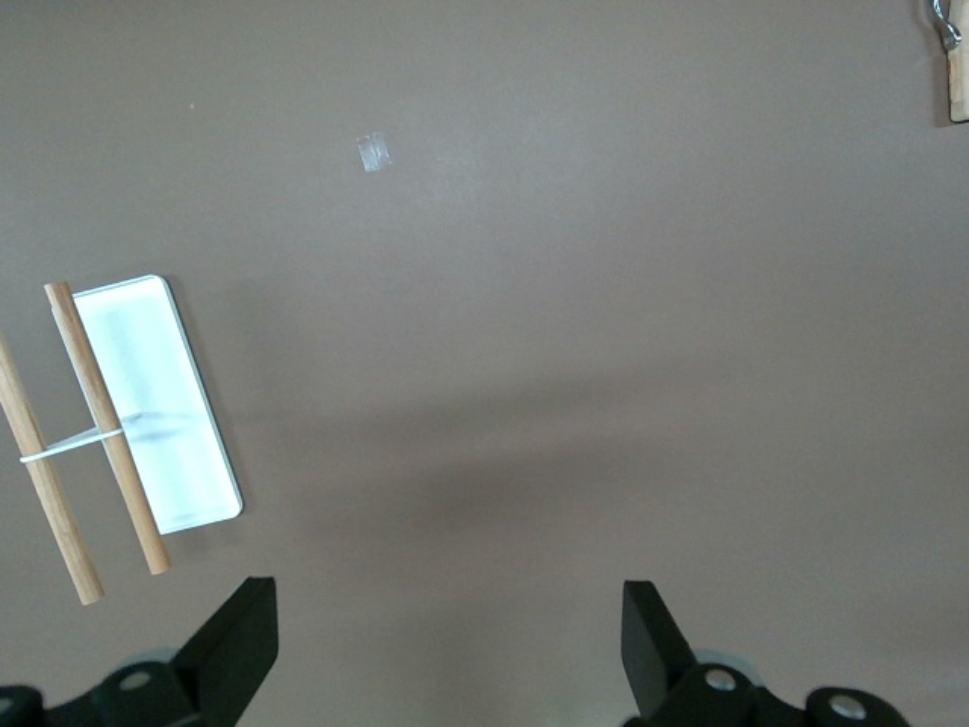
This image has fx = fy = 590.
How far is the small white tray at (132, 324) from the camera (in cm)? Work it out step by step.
True span ≈ 24.2 cm
Edges: (118, 283), (203, 524)
Apparent span = √((203 − 118)² + (524 − 283)²) = 256 px
Distance from the camera = focal length × true span / apparent span = 590 × 24.2 / 256 = 55.8 cm
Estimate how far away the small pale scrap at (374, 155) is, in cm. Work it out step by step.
True span ≈ 3.1 cm
Edges: (369, 136), (379, 171)
Apparent span = √((379 − 369)² + (171 − 136)²) = 36 px
Distance from the camera = focal length × true span / apparent span = 590 × 3.1 / 36 = 50.8 cm
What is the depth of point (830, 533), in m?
0.588
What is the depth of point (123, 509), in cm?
57.4
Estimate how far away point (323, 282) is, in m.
0.536
